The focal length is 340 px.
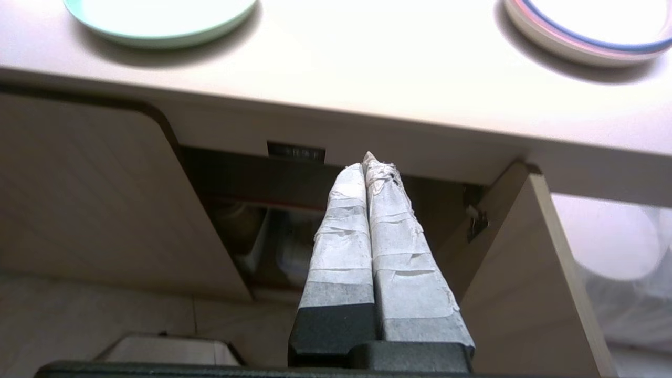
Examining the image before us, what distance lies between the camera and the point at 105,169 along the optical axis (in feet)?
1.416

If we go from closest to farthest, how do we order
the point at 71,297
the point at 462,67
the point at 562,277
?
the point at 562,277, the point at 462,67, the point at 71,297

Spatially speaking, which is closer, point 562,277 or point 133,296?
point 562,277

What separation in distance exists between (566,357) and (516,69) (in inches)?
11.38

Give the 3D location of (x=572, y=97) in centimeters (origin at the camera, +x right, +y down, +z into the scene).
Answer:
(24.9, -9.8, 35.3)

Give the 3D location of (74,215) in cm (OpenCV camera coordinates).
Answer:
(-45.5, 4.2, 58.6)

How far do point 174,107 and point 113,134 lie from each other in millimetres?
86

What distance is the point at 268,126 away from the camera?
0.349 metres

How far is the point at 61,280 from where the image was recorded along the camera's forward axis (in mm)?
1051

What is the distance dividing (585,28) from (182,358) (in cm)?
92.7

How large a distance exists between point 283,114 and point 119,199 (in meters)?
0.341

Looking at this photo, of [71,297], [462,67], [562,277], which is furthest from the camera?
[71,297]

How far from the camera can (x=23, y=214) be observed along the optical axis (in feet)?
1.977

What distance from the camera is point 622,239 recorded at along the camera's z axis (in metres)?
0.734

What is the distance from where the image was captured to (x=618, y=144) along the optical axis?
1.065 ft

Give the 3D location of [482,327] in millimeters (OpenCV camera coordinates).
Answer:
(191, 178, 439)

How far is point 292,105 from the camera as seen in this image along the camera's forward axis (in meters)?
0.316

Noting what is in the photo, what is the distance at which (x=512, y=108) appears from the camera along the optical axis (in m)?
0.336

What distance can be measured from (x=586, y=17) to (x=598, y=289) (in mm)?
585

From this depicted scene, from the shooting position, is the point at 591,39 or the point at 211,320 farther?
the point at 211,320

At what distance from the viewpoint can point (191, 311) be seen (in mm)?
1052

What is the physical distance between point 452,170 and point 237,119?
0.242 m
